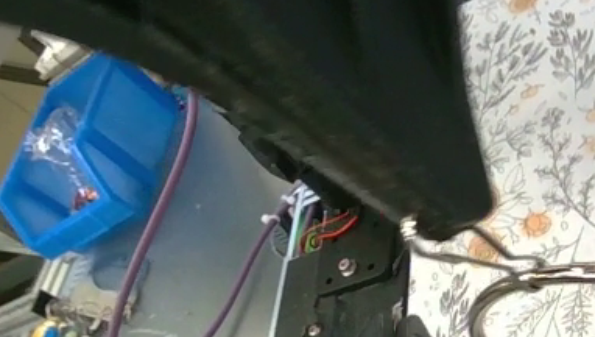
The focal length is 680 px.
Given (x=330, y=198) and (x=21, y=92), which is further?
(x=21, y=92)

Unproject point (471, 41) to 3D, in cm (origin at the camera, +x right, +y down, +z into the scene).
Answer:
(15.7, -11.4, 60.5)

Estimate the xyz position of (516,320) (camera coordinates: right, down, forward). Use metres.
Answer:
(0.134, 0.093, 0.393)

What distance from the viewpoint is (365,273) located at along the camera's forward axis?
50.2cm

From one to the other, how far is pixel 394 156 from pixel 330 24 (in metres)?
0.03

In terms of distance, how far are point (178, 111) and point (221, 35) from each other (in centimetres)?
82.3

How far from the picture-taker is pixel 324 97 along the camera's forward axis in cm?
12.6

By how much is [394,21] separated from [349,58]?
1.5 centimetres

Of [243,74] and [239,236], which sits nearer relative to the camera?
[243,74]

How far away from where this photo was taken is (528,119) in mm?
495

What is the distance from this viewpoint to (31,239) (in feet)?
2.76

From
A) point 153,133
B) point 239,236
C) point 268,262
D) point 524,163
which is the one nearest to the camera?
point 524,163

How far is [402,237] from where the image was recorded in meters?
0.51

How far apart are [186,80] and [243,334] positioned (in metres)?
0.45

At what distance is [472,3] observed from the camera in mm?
642

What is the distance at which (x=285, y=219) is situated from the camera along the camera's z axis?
627 mm

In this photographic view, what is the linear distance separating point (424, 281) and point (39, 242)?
54.2 cm

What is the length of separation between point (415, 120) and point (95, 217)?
0.72m

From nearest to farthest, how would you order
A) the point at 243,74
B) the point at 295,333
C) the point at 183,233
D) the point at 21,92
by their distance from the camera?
the point at 243,74 → the point at 295,333 → the point at 183,233 → the point at 21,92

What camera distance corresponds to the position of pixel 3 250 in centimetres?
283.6

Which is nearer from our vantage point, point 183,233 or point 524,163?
point 524,163

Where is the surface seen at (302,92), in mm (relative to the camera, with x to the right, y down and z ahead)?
(2, -14, 126)

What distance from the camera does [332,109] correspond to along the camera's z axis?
127mm
